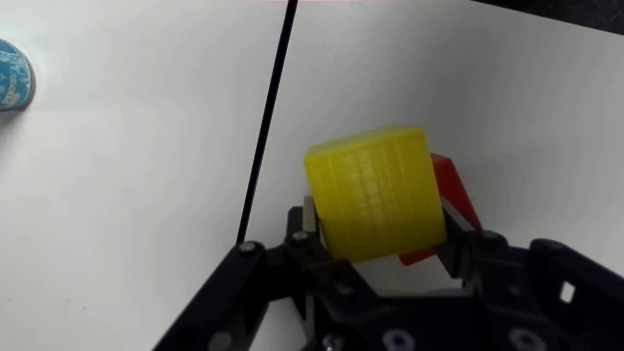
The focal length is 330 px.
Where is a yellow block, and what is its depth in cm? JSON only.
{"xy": [373, 185], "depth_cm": 14.2}
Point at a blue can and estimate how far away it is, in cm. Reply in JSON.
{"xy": [14, 75], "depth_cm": 28.5}
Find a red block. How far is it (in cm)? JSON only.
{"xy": [453, 190], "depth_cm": 18.6}
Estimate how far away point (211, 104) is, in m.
0.29
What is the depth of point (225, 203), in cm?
30.6
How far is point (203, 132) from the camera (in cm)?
29.8
